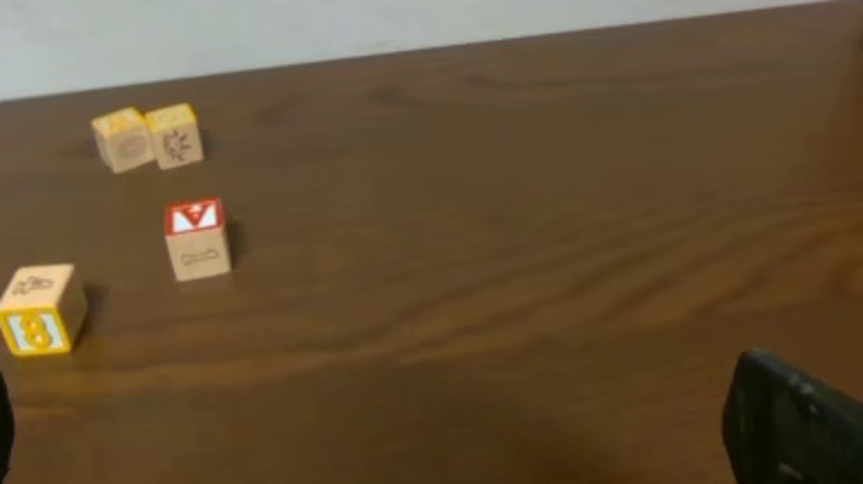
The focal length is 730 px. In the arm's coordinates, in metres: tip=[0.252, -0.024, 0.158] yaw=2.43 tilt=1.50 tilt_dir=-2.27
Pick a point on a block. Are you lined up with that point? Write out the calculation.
Block: pixel (39, 311)
Spot straight below the gripper: below the picture
Error right in the picture ≈ -0.160 m
Error up in the picture ≈ 0.189 m
Picture right, in the arm's axes = (cos(yaw), sin(yaw)) = (cos(2.43), sin(2.43)) = (-0.757, 0.653)
Picture up, in the arm's axes = (-sin(yaw), cos(yaw)) = (-0.653, -0.757)
Move = error right × picture right + error up × picture up = -0.160 × (-0.757, 0.653) + 0.189 × (-0.653, -0.757) = (-0.002, -0.248) m
New position = tip + move = (0.252, -0.024) + (-0.002, -0.248) = (0.250, -0.272) m
Length of the move = √((-0.002)² + (-0.248)²) = 0.248 m
Lined up (within 0.02 m)? 0.248 ≥ 0.02, so no
